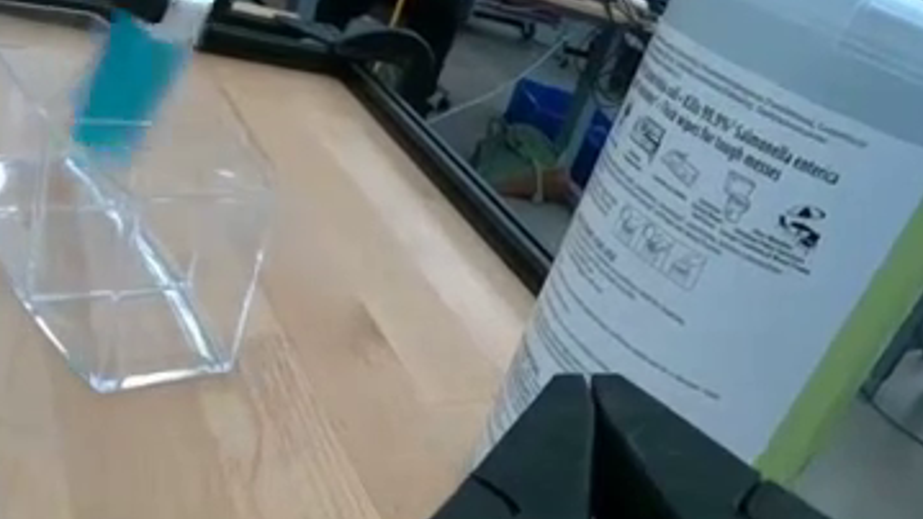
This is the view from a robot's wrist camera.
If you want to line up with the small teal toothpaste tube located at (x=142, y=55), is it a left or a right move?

left

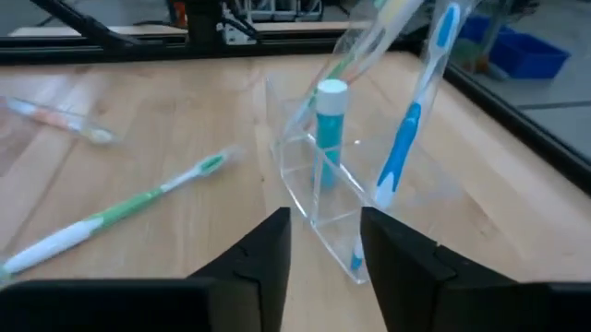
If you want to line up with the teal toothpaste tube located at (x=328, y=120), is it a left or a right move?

right

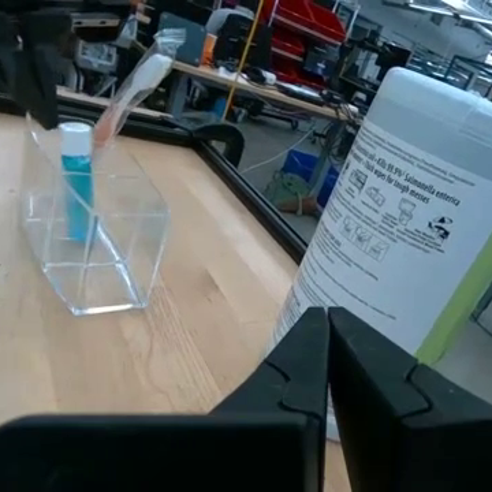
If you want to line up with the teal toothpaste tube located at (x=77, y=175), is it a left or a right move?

left

